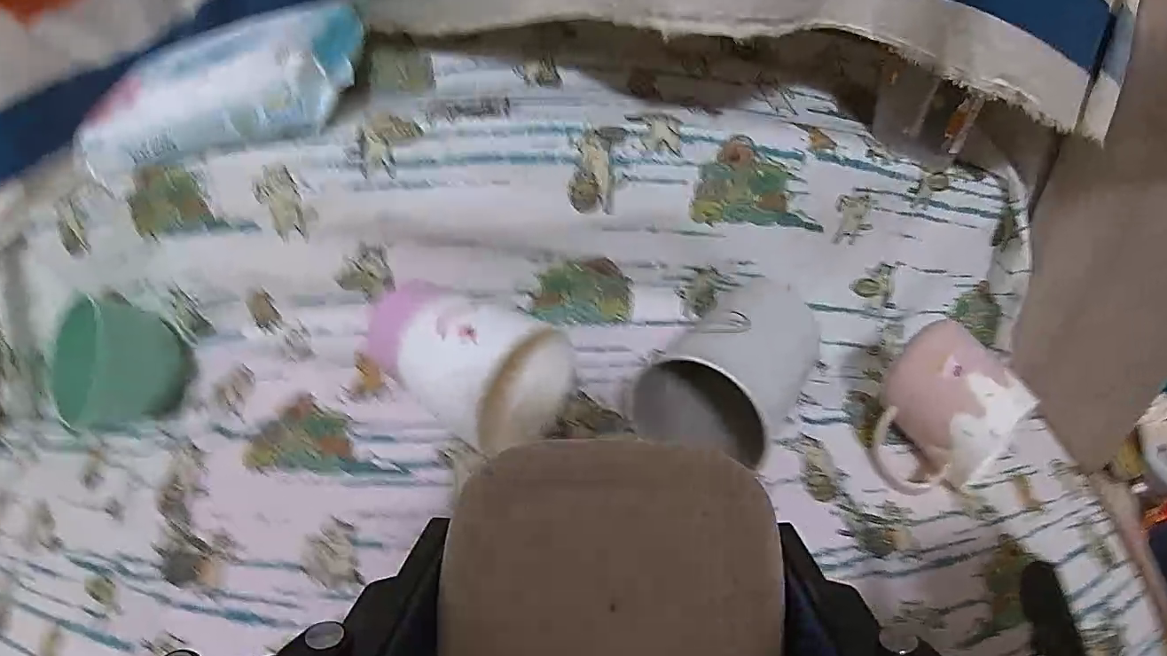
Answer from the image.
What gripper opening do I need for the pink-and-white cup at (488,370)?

6.6 cm

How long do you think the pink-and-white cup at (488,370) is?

12.7 cm

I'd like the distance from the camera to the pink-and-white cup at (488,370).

25.3 cm

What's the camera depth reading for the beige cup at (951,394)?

28.5 cm

